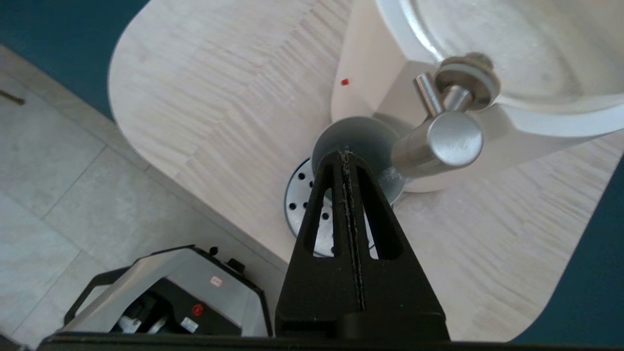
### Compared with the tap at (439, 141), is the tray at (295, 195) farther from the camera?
Yes

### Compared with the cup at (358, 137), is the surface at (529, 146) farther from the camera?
No

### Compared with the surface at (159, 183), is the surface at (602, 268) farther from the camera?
No

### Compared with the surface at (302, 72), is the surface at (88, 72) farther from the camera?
Yes

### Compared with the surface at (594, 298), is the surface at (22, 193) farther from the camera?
Yes

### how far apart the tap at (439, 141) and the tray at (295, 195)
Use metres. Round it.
Around 0.22 m

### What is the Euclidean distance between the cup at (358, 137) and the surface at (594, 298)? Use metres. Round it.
Around 0.75 m

